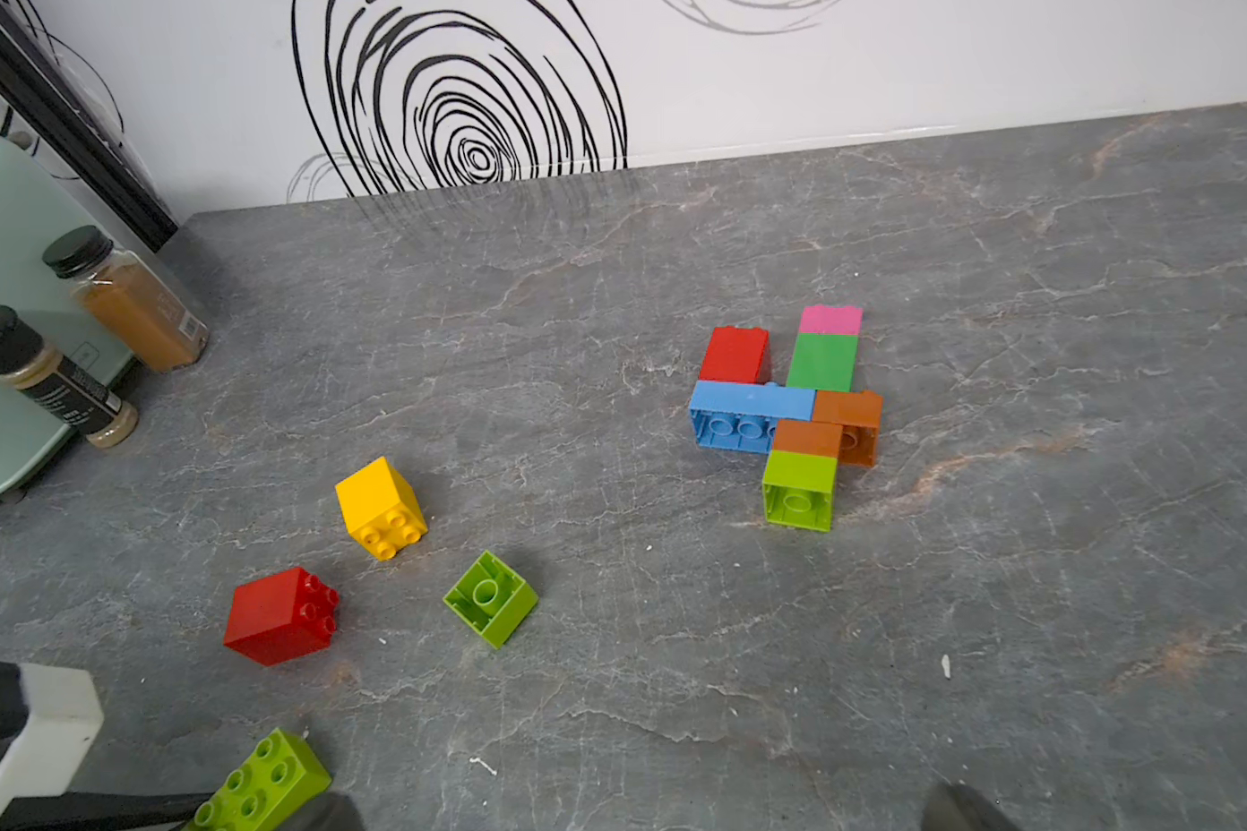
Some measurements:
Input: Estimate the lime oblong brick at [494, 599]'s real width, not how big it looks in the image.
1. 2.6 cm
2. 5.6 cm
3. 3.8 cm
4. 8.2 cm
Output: 3
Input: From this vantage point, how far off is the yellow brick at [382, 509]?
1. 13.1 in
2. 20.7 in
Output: 1
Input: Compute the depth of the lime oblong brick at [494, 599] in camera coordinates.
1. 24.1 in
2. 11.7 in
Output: 2
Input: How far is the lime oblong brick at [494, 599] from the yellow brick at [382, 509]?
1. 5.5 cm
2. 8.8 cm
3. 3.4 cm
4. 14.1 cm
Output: 2
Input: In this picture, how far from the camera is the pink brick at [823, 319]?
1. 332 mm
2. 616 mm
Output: 1
